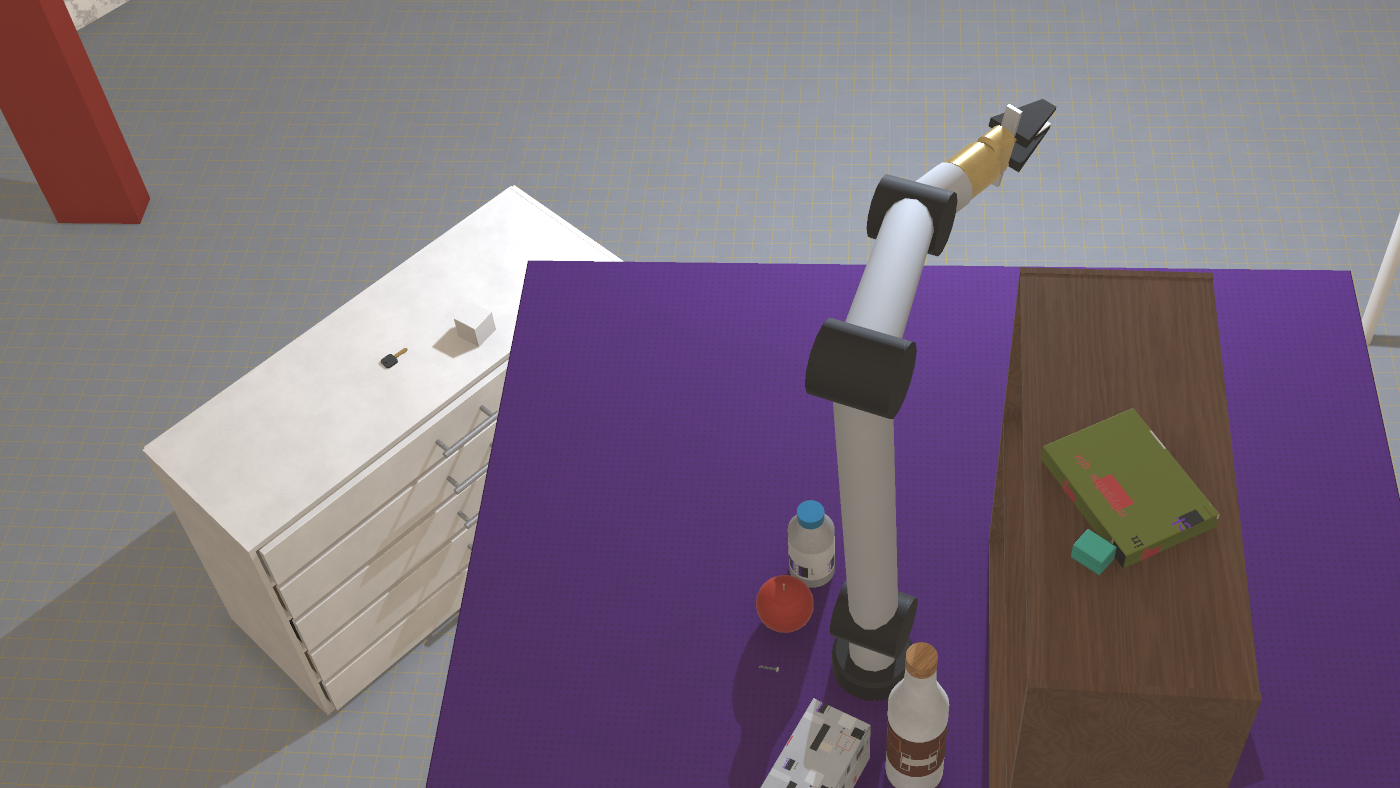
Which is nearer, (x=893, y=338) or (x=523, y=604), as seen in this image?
(x=893, y=338)

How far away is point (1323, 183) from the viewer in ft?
11.306

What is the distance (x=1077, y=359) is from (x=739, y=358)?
69.1 cm

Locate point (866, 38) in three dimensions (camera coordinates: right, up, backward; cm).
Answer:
(37.2, 79.4, -382.2)

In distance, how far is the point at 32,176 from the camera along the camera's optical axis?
146.32 inches

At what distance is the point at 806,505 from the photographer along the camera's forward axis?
1.877 meters

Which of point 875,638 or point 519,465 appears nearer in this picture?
point 875,638

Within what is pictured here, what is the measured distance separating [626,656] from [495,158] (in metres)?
1.957

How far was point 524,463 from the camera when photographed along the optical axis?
2.082m

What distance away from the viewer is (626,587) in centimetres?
195.9

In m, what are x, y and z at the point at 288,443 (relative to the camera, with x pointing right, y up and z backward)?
(-0.620, -0.075, -2.576)

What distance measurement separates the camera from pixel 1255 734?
1793 millimetres

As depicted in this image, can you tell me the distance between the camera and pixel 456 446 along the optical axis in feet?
8.569

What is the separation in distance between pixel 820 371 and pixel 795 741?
509 mm

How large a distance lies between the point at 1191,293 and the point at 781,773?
619mm

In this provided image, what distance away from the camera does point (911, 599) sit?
5.811 ft

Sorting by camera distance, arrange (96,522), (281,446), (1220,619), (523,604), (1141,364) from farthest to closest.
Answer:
(96,522)
(281,446)
(523,604)
(1141,364)
(1220,619)
